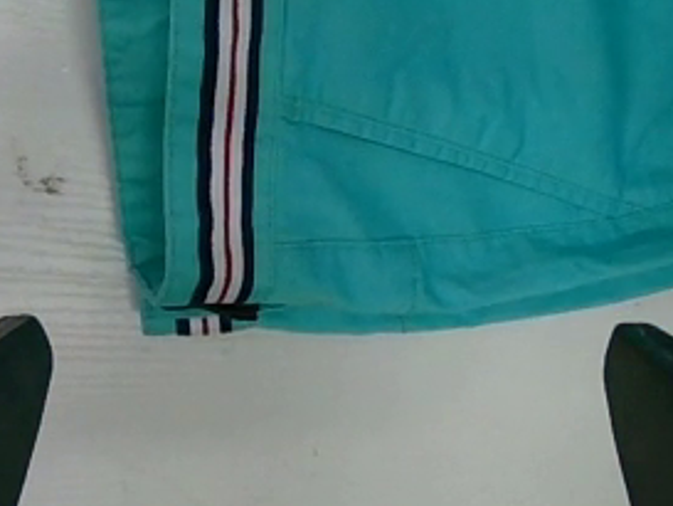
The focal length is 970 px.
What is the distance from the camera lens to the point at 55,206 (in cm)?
31.8

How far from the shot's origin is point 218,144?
29.5cm

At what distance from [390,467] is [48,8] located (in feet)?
0.704

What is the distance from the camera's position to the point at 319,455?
0.375m

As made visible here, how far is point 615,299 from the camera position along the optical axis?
1.288 ft

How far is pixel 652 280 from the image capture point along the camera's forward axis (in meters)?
0.392

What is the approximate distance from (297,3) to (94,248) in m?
0.106

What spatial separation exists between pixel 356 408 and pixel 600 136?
0.139 meters

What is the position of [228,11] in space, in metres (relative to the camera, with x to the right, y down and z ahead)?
(-0.032, -0.072, 0.285)

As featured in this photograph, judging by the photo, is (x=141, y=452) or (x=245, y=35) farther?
(x=141, y=452)

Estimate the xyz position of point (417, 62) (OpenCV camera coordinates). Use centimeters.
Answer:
(2.7, -6.4, 32.1)

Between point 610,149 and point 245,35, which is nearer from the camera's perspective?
point 245,35

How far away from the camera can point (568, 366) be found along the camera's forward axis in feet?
1.321

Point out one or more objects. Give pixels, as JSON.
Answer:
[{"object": "striped band", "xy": [230, 72]}]

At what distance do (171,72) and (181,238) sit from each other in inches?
1.96

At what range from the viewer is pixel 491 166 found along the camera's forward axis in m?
0.344

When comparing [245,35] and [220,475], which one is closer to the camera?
[245,35]

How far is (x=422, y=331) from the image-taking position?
0.363 meters
